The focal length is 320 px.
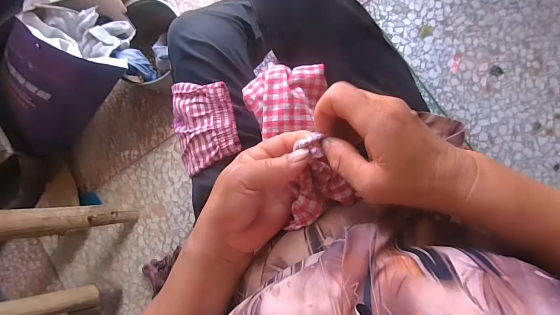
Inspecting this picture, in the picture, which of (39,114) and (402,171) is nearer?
(402,171)

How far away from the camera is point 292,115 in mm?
323

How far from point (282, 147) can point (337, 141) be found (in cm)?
5.5

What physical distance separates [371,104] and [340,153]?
0.138 feet

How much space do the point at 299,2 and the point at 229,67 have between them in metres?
0.154

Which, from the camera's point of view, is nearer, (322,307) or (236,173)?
(322,307)

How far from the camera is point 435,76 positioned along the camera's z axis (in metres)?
0.770

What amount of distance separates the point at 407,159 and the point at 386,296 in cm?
9.0

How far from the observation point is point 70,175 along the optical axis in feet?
2.837

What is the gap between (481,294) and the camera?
0.175m

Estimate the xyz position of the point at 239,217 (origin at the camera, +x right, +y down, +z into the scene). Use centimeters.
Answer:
(-3.3, 4.9, 26.1)

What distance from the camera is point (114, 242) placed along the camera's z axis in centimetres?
83.9

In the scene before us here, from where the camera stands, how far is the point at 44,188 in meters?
0.868

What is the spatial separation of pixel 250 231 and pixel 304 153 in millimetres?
85

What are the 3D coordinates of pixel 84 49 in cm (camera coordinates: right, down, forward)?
(-42.7, -23.5, 71.0)

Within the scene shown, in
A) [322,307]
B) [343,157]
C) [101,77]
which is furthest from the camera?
[101,77]

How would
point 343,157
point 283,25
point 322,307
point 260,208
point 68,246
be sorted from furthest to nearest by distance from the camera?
point 68,246 → point 283,25 → point 260,208 → point 343,157 → point 322,307

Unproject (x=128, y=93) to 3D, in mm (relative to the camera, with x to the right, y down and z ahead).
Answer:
(-407, -171, 870)

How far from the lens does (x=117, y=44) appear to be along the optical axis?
0.742 metres

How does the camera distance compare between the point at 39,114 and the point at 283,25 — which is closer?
the point at 283,25

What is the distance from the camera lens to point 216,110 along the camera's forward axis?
441mm

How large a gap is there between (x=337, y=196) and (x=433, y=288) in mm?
121

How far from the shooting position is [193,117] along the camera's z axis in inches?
17.71
